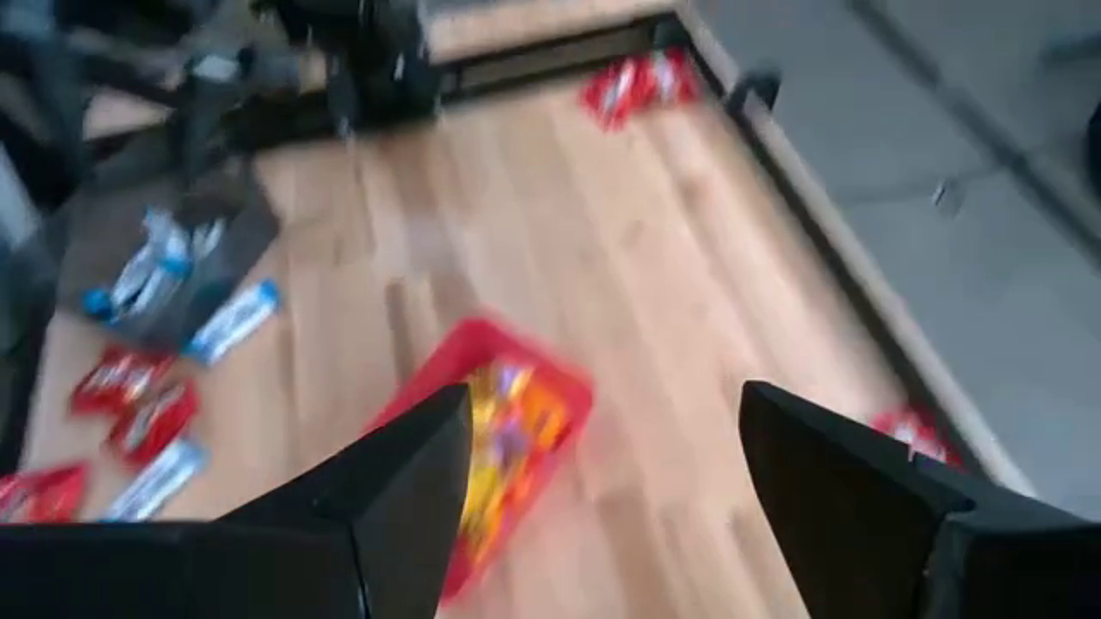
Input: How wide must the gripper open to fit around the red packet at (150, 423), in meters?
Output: 0.040 meters
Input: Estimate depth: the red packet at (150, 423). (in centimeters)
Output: 45.3 centimeters
